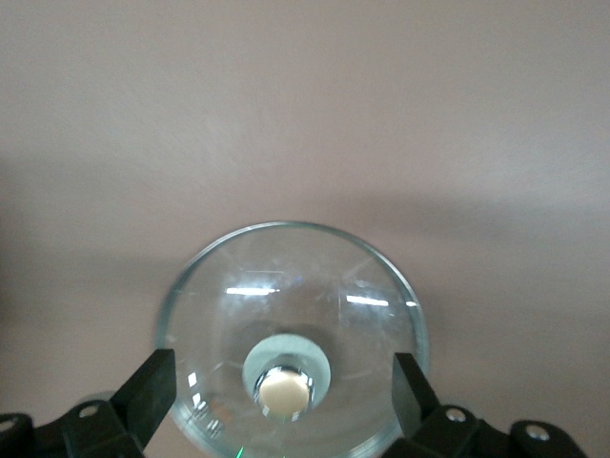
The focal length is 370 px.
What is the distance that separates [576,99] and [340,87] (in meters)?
0.189

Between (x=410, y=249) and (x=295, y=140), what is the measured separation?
13.1cm

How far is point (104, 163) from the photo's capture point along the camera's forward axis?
0.304 m

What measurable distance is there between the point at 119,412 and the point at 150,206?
0.224m

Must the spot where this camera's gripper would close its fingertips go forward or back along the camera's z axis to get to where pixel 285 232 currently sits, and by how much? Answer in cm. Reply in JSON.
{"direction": "forward", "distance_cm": 14.6}

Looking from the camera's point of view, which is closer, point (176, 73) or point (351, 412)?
point (176, 73)

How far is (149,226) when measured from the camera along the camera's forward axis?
31.1 centimetres

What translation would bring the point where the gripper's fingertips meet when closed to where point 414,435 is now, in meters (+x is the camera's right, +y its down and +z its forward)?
(0.037, -0.012, -0.073)

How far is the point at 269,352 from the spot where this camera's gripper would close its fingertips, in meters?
0.126

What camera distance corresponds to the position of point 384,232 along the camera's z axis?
31.0 cm

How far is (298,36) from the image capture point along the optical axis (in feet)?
0.945

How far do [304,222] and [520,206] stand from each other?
0.181 meters

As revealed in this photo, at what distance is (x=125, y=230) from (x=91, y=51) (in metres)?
0.145

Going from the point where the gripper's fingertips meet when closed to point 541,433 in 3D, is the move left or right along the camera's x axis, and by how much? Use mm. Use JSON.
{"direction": "right", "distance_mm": 71}

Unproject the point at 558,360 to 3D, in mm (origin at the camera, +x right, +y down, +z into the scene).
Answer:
(222, 113, 325)

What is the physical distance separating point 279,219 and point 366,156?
0.088 meters

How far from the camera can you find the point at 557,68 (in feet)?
0.950

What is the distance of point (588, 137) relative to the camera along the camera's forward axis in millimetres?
297

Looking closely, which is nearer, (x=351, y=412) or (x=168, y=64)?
(x=168, y=64)

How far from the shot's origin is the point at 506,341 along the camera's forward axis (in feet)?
1.059

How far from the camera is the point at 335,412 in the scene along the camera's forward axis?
33.4 centimetres

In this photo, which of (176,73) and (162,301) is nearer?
(176,73)

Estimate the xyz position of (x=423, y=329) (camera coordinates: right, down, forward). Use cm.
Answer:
(10.1, 8.4, 32.1)

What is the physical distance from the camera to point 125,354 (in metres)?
0.328

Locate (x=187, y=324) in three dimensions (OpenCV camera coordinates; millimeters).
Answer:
(-106, 80, 323)
